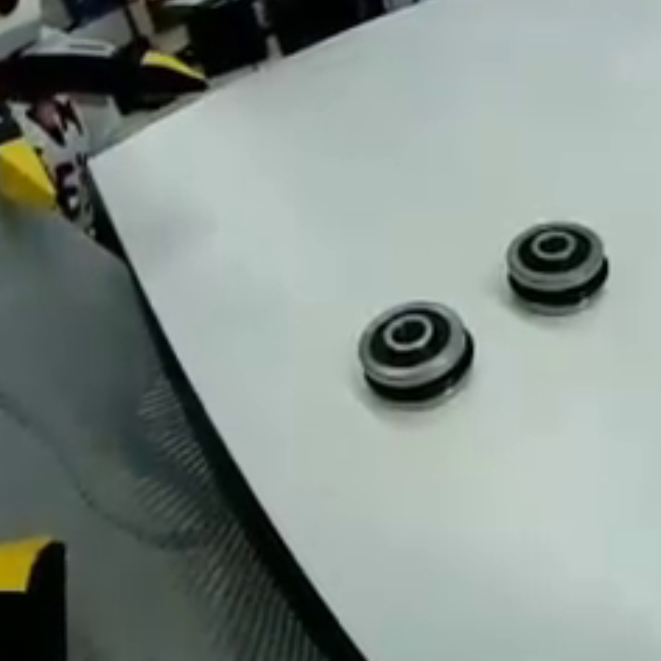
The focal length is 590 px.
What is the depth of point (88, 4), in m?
3.410
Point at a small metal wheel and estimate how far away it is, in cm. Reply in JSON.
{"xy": [415, 348], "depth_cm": 21.6}
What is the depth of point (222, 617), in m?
0.168
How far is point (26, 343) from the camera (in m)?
0.227
